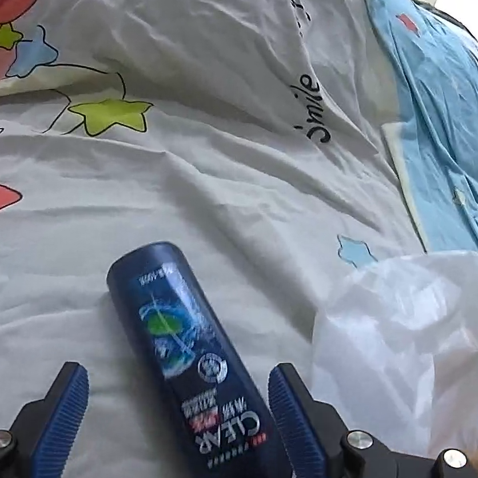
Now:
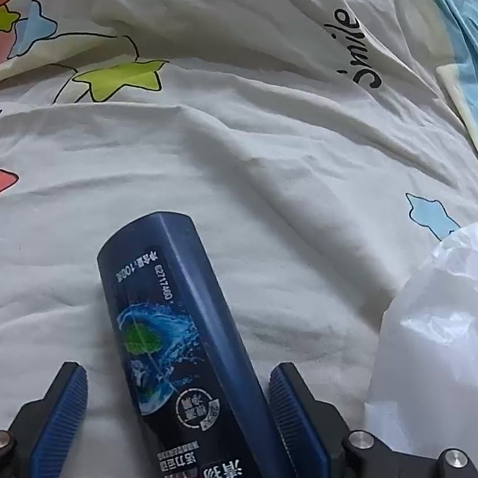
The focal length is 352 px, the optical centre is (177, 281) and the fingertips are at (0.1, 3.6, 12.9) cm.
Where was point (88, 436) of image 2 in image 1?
[96, 410]
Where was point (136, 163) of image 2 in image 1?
[127, 197]
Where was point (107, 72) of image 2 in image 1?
[99, 107]
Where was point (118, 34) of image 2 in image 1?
[111, 70]
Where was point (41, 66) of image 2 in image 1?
[38, 89]
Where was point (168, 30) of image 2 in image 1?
[157, 76]
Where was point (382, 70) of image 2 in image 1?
[333, 127]
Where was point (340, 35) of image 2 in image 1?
[302, 96]
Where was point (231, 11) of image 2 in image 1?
[213, 67]
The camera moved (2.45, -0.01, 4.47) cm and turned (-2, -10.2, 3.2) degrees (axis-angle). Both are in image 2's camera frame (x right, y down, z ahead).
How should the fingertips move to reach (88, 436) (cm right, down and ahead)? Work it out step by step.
Same point in image 1: (96, 410)
Lens distortion: large, but it mostly cancels out here
With the camera's turn undone = (96, 410) rotated by (2, 10.2, -3.2) degrees = (167, 396)
Shift in x = 167 - 88 = 79 px
Pixels from centre = 167 - 177 = -10 px
Depth = (focal length * move right - pixels from centre * move ahead) / shift = (352 * 2.45 - (-10) * 4.47) / 79 = (862.4 - (-44.7)) / 79 = 907.1 / 79 = 11.5 cm
Right of the camera ~ -3.2 cm
Down from the camera ~ 5.6 cm
From the fingertips = (right, down, depth) - fingertips = (-3.2, 5.6, 11.5) - (0.1, 3.6, 12.9) = (-3.3, 2.0, -1.4) cm
Between the fingers? maybe
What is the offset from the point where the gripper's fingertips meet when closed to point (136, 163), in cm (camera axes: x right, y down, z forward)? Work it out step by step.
Same point in image 1: (127, 197)
Lens distortion: small
With the camera's turn undone = (127, 197) rotated by (2, 10.2, -3.2) degrees = (185, 186)
Shift in x = 185 - 136 = 49 px
Pixels from centre = 185 - 177 = 8 px
Depth = (focal length * move right - pixels from centre * move ahead) / shift = (352 * 2.45 - 8 * 4.47) / 49 = (862.4 - 35.76) / 49 = 826.64 / 49 = 16.9 cm
Right of the camera ~ -2.1 cm
Down from the camera ~ -6.0 cm
From the fingertips = (right, down, depth) - fingertips = (-2.1, -6.0, 16.9) - (0.1, 3.6, 12.9) = (-2.2, -9.6, 4.0) cm
Between the fingers? no
